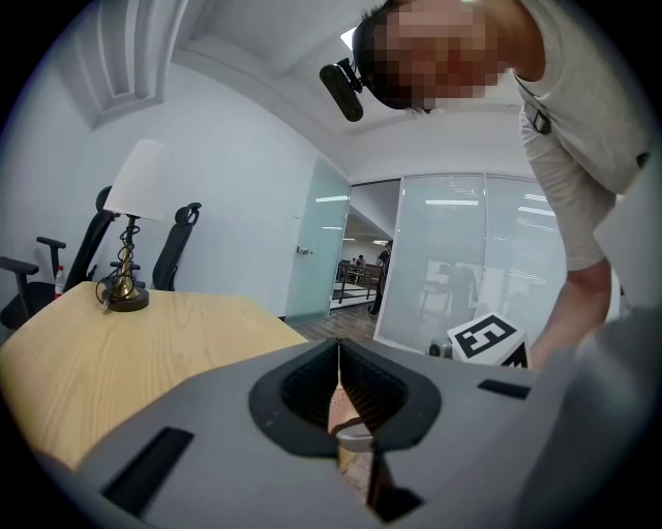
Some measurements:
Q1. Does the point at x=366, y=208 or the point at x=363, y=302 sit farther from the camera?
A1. point at x=363, y=302

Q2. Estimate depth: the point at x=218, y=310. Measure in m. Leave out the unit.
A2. 0.37

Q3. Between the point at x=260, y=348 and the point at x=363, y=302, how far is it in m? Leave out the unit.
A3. 3.79

